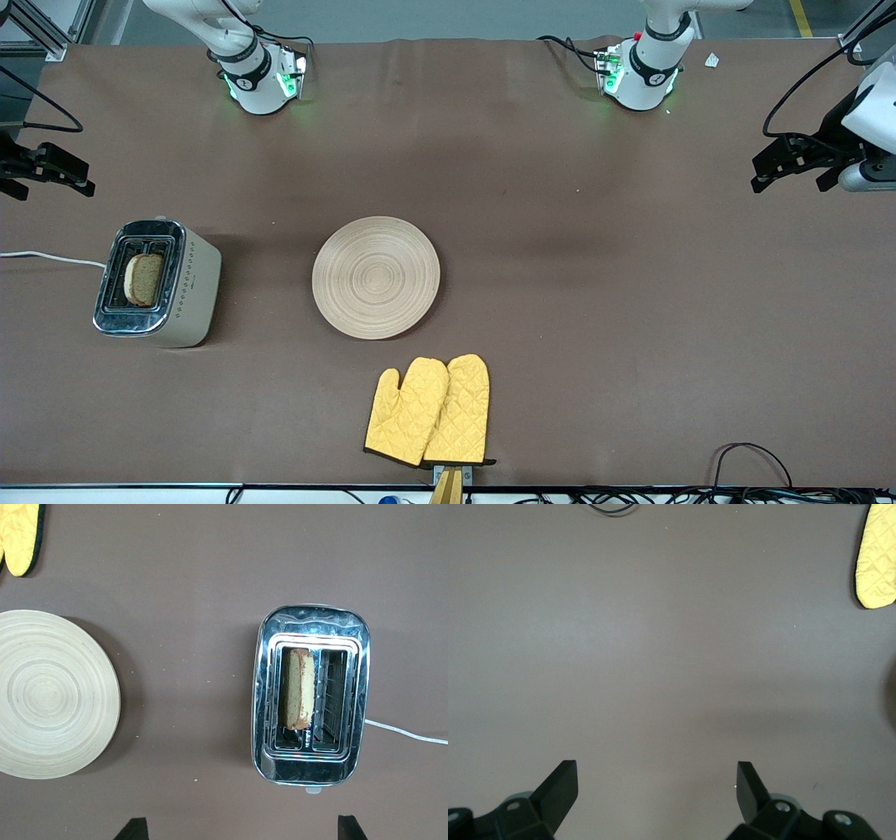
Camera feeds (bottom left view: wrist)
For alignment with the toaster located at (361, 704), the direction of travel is right.
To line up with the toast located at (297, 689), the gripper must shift right.
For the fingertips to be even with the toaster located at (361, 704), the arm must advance 0.282 meters.
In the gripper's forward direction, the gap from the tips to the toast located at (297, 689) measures 0.255 meters.
